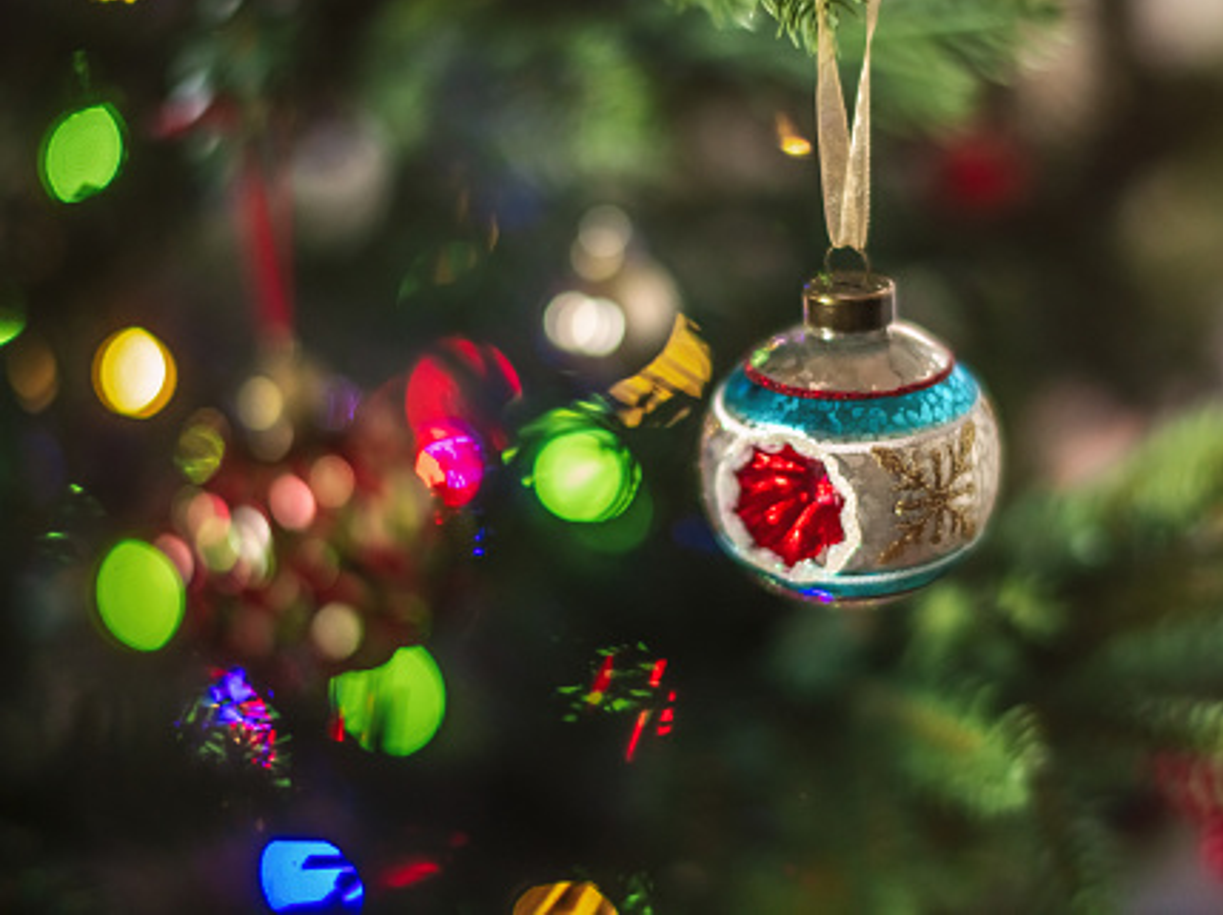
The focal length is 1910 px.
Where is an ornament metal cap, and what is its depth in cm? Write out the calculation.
Pixel: (850, 303)
Endpoints: (805, 306), (896, 297)
Size in pixels = √((896 - 805)² + (306 - 297)²) = 91 px
Actual size ≈ 1.9 cm
Depth = focal length · actual size / size in pixels = 1910 · 1.9 / 91 = 39.9 cm
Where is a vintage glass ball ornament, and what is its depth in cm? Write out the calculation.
Pixel: (850, 451)
Endpoints: (831, 602), (873, 275)
Size in pixels = √((873 - 831)² + (602 - 275)²) = 330 px
Actual size ≈ 6.7 cm
Depth = focal length · actual size / size in pixels = 1910 · 6.7 / 330 = 38.8 cm
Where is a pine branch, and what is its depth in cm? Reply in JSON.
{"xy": [1161, 491], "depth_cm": 48.8}
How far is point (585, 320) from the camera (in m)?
0.54
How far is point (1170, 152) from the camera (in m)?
0.62
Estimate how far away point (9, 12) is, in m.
0.46
